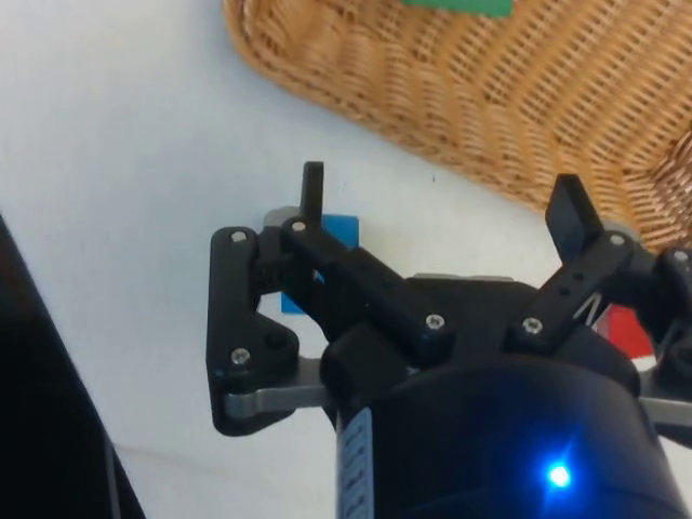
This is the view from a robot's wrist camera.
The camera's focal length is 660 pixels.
- nearer the camera, the surface at (375, 158) or the surface at (224, 474): The surface at (375, 158)
- nearer to lens (the surface at (233, 468) / the surface at (133, 252)): The surface at (133, 252)
- the surface at (224, 474) → the surface at (233, 468) length: 13 mm
- the surface at (26, 121) distance from lens: 405 mm
- camera depth of the surface at (595, 52): 359 mm
- viewer distance to the surface at (668, 160): 397 mm
- the surface at (668, 160) to the surface at (595, 52) dist: 87 mm
